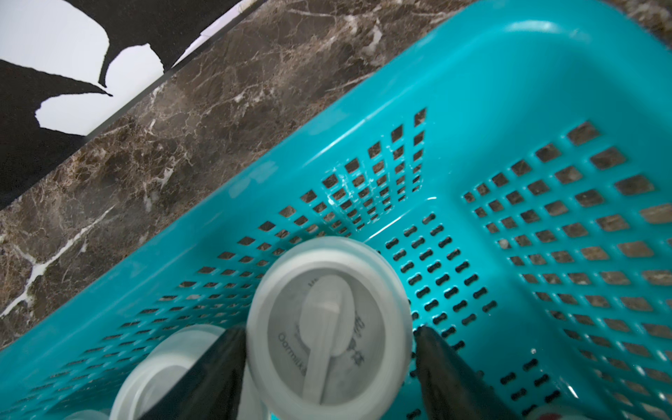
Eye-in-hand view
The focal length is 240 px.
Where along the depth axis is the spot at pixel (350, 63), counting from the camera? Round it.

Approximately 20 centimetres.

Estimate depth: the spot at pixel (491, 173). Round it.

It's 12 centimetres away.

How far off is the spot at pixel (117, 86) from whoever took this picture? Round it.

About 25 centimetres.

Of the spot at pixel (235, 197) and the spot at pixel (70, 224), which sits deeper in the scene?

The spot at pixel (70, 224) is more distant.

What's the camera's distance to the spot at pixel (62, 289)? Round it.

22 centimetres.

